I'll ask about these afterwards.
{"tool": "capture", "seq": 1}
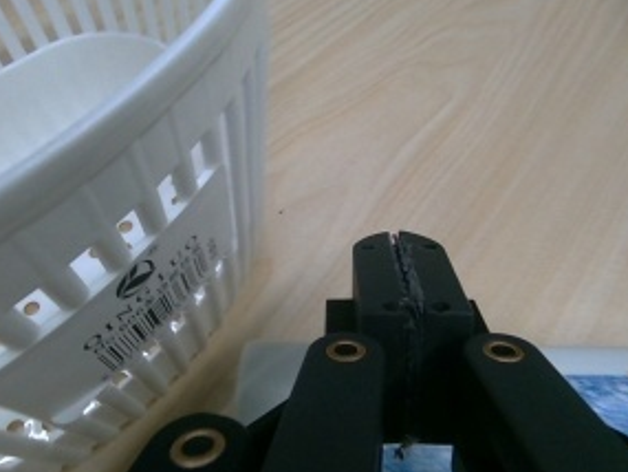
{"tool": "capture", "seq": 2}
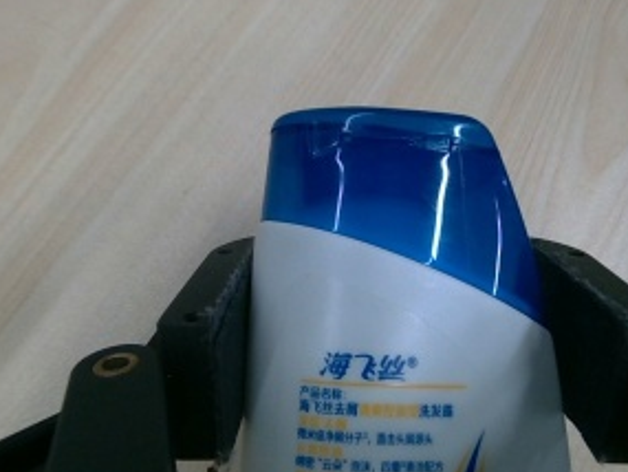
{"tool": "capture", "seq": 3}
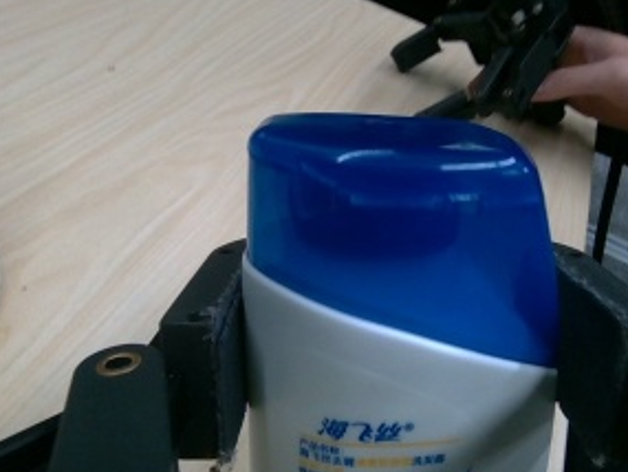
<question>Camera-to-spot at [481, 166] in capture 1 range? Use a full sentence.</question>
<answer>The z-distance from the camera to the spot at [481, 166] in capture 1 is 19.0 centimeters.</answer>
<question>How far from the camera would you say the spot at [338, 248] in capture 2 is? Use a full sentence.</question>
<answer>The spot at [338, 248] in capture 2 has a depth from the camera of 7.5 centimeters.</answer>
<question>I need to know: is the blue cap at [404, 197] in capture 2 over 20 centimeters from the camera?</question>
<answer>No.</answer>
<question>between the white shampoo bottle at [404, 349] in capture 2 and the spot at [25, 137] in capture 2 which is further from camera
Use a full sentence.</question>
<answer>Of the white shampoo bottle at [404, 349] in capture 2 and the spot at [25, 137] in capture 2, the one sitting further away is the spot at [25, 137] in capture 2.</answer>
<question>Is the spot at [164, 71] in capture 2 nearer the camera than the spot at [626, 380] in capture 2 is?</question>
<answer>No.</answer>
